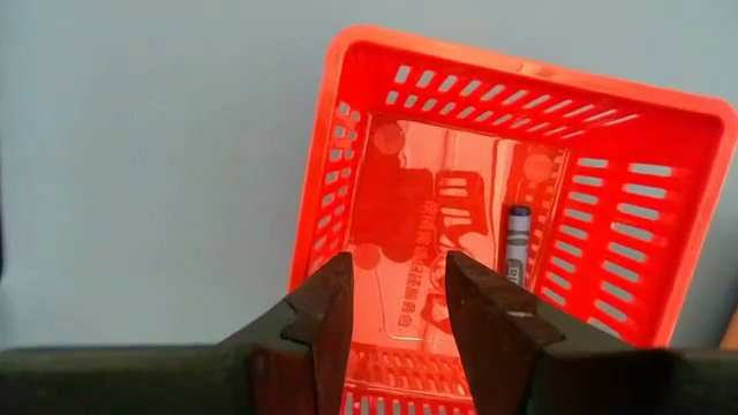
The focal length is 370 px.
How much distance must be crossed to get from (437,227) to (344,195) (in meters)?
0.043

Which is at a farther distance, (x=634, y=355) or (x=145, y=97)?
(x=145, y=97)

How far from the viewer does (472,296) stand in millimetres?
91

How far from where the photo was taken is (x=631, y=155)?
0.126 m

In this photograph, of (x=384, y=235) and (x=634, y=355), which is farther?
(x=384, y=235)

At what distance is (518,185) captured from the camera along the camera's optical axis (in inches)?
6.16

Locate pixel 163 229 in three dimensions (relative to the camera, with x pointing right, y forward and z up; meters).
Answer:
(-0.087, 0.158, -0.009)

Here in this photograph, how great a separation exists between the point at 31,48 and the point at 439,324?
199 millimetres

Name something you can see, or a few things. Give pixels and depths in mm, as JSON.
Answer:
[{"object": "blue-purple crayon", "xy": [516, 247], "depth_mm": 156}, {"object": "red tray", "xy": [381, 138], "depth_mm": 152}]

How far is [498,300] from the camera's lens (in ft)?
0.255

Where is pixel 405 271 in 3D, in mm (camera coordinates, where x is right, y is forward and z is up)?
(16, 162, -27)

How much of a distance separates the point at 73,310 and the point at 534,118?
204 mm

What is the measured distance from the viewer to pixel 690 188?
0.354ft

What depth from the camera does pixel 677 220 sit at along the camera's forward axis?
0.360ft

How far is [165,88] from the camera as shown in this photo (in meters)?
0.148

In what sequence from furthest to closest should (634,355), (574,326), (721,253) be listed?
(721,253), (574,326), (634,355)

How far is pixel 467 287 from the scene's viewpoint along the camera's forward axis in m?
0.094

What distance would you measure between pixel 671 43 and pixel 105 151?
0.768ft
